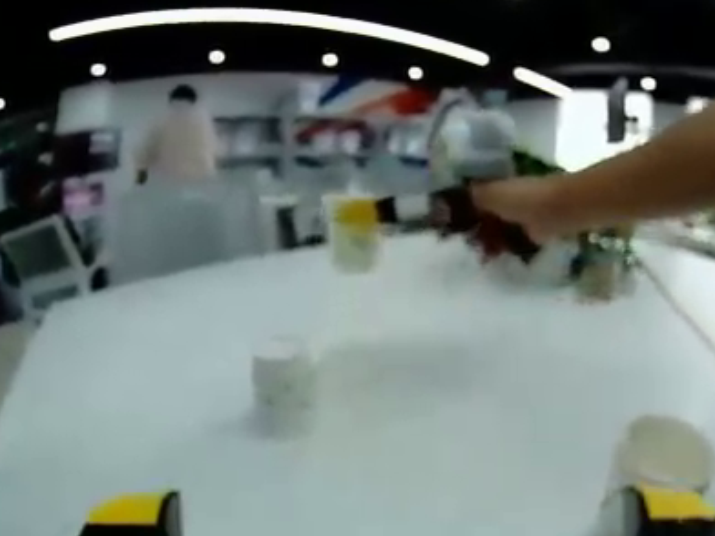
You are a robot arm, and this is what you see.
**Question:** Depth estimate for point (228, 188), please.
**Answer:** Approx. 43.2 in.

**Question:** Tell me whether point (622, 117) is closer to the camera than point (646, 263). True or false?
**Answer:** False.

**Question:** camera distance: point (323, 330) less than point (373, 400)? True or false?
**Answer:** False.

